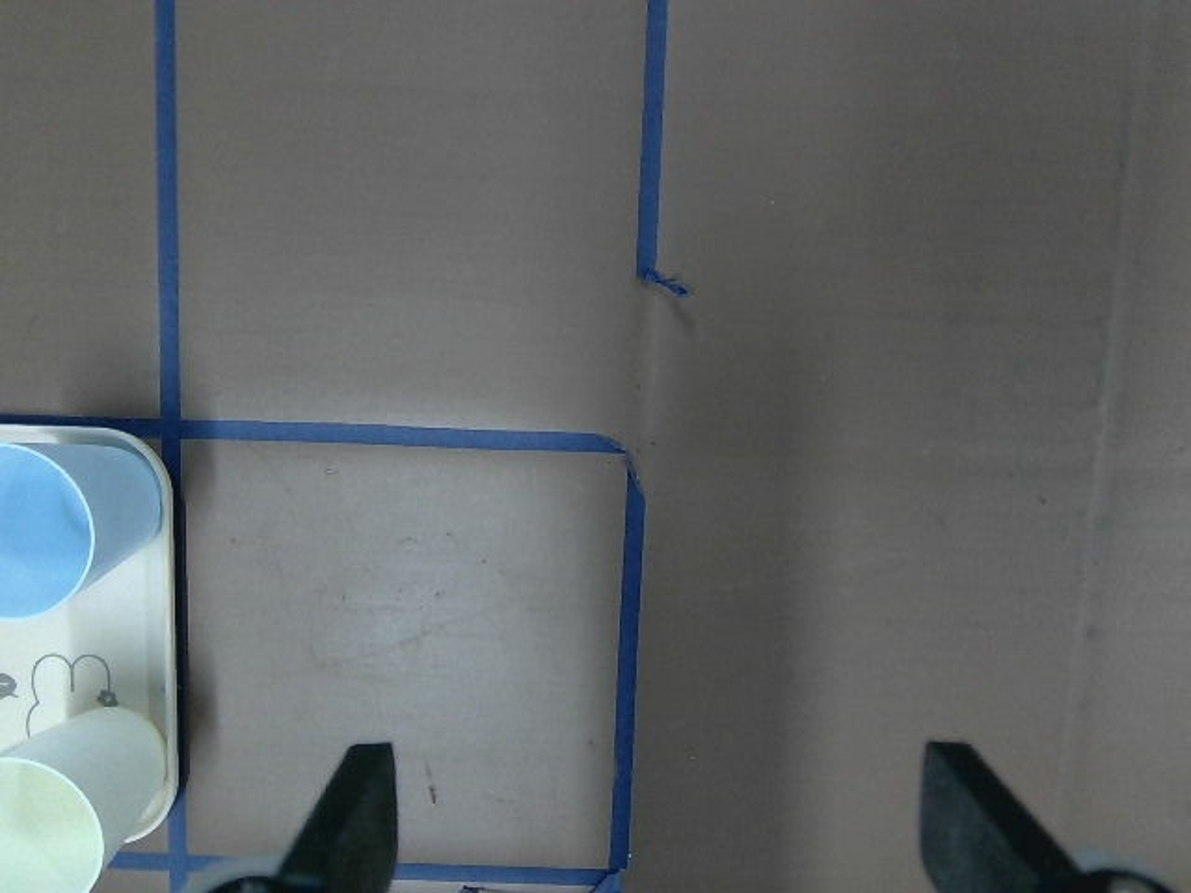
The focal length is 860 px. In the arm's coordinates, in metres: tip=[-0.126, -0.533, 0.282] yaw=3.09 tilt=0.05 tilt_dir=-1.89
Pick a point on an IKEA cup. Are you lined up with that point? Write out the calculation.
IKEA cup: at (64, 512)
Where the gripper would land: (621, 524)
Error right in the picture ≈ -0.286 m
Error up in the picture ≈ 0.013 m
Picture right, in the arm's axes = (cos(yaw), sin(yaw)) = (cos(3.09), sin(3.09)) = (-0.999, 0.052)
Picture up, in the arm's axes = (-sin(yaw), cos(yaw)) = (-0.052, -0.999)
Move = error right · picture right + error up · picture up = -0.286 · (-0.999, 0.052) + 0.013 · (-0.052, -0.999) = (0.285, -0.028) m
Target = tip + move = (-0.126, -0.533) + (0.285, -0.028) = (0.159, -0.561) m
Length of the move = √(0.285² + (-0.028)²) = 0.286 m
Lined up (within 0.02 m)? 0.286 ≥ 0.02, so no
